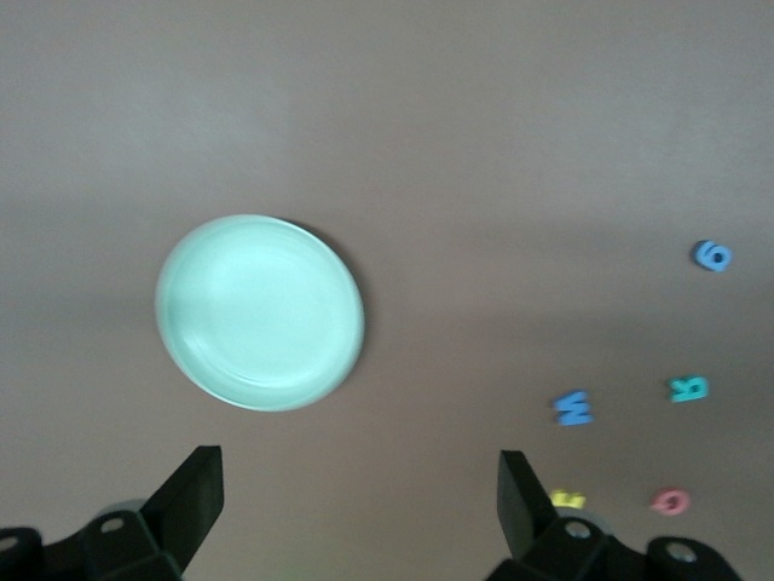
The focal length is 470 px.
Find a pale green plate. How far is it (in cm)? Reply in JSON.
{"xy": [259, 305], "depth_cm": 47.9}
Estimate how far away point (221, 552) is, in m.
0.56
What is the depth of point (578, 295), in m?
0.48
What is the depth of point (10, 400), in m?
0.51
